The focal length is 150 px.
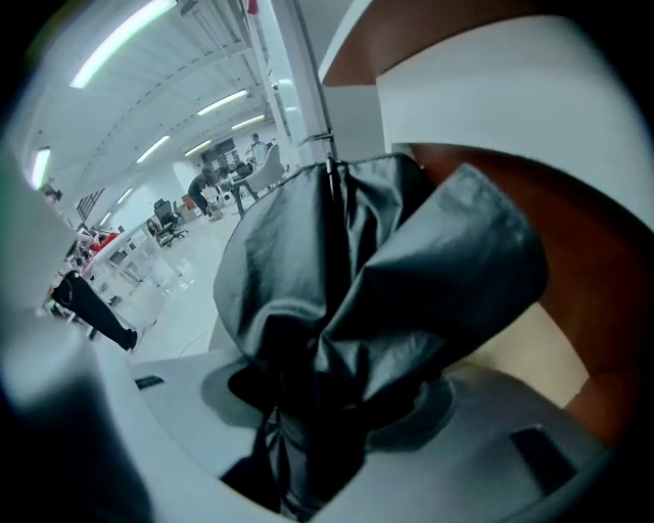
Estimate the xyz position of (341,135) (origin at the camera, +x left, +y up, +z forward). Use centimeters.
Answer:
(-2.9, 27.8, 28.4)

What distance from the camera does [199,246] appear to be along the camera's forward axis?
2.020 meters

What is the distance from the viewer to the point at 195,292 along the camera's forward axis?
1.194 m

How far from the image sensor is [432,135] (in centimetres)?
8.9

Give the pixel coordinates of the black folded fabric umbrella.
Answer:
(358, 297)

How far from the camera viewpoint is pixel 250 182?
0.916 metres

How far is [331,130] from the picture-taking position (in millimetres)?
276

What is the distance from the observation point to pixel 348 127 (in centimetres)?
27.6

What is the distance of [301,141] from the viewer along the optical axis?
1.090 feet

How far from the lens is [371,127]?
0.925ft

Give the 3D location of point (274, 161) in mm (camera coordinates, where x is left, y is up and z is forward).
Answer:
(396, 728, 983)
